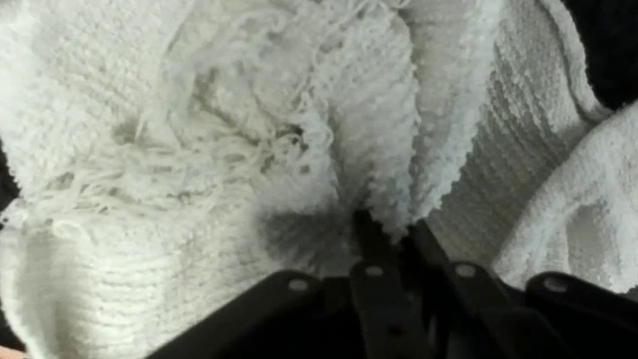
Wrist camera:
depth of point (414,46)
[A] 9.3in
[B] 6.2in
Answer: B
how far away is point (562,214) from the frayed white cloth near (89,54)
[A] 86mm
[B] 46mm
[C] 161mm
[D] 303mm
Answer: C
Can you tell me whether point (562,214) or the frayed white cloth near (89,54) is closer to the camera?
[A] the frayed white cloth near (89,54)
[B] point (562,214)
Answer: A
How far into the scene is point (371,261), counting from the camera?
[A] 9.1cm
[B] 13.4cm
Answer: B
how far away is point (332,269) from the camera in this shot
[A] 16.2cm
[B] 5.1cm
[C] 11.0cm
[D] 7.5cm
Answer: A
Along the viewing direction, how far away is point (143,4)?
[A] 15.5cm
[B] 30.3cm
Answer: A
